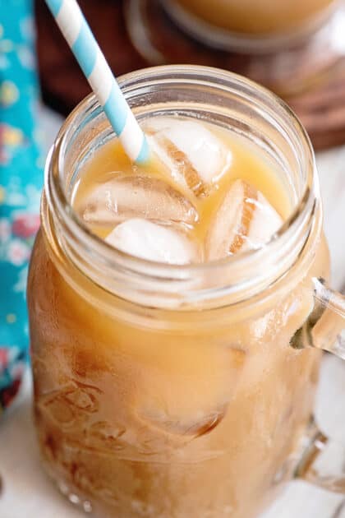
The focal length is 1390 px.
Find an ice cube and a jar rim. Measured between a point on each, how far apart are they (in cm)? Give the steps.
Ice cube: pixel (135, 201), depth ≈ 37.4 cm
Jar rim: pixel (184, 270), depth ≈ 33.9 cm
Gap across the image ≈ 2.2 cm
Depth gap = 37.4 - 33.9 = 3.5 cm
Total distance = √(gap across the image² + depth gap²) = √(2.2² + 3.5²) = 4.1 cm
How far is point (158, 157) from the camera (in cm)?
38.6
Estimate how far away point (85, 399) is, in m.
0.385
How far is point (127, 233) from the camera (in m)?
0.362
